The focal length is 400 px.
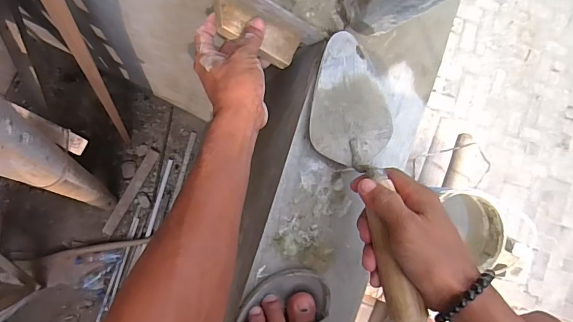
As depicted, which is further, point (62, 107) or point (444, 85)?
point (444, 85)

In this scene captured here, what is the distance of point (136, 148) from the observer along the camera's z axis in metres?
1.865

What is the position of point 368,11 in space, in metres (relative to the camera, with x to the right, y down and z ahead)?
(0.075, -0.141, 0.387)

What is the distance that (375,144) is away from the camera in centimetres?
43.5

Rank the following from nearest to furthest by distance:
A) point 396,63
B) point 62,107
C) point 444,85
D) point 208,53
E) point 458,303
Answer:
point 458,303
point 208,53
point 396,63
point 62,107
point 444,85

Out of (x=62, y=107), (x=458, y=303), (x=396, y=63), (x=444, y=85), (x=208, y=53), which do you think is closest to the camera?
(x=458, y=303)

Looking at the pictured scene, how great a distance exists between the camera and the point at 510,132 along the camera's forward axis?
264.3 centimetres

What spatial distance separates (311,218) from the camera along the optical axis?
438 millimetres

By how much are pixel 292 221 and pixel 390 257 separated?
0.114 metres

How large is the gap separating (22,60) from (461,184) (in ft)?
4.015

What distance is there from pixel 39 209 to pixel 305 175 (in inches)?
69.23

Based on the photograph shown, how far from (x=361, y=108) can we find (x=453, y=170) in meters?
0.727

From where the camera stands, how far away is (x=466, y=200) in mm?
924

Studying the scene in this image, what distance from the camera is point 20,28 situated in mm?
920

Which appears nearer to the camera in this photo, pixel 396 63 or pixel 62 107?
pixel 396 63

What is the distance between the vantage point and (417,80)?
458 mm

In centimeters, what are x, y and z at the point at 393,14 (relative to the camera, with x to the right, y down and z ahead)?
(9.5, -13.3, 37.4)

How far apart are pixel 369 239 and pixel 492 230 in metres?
0.617

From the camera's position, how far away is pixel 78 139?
27.65 inches

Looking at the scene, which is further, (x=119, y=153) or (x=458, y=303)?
(x=119, y=153)

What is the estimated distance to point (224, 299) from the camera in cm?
31.8

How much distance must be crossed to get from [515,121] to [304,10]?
2.603 meters

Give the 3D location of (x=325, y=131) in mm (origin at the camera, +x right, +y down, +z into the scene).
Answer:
(38, -30, 419)
